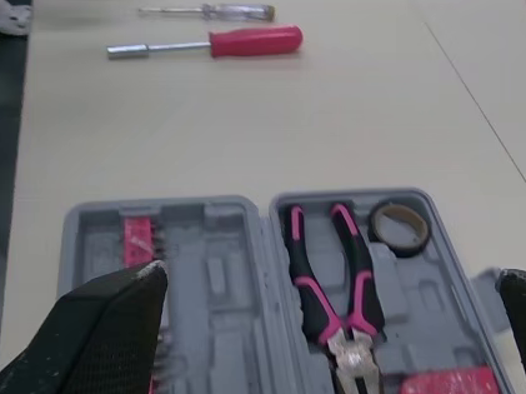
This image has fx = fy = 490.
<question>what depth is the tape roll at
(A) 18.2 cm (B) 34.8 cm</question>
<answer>(B)</answer>
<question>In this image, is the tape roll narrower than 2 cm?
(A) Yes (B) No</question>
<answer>(B)</answer>
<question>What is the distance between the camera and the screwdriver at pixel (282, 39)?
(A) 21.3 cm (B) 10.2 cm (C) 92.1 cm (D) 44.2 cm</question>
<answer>(D)</answer>
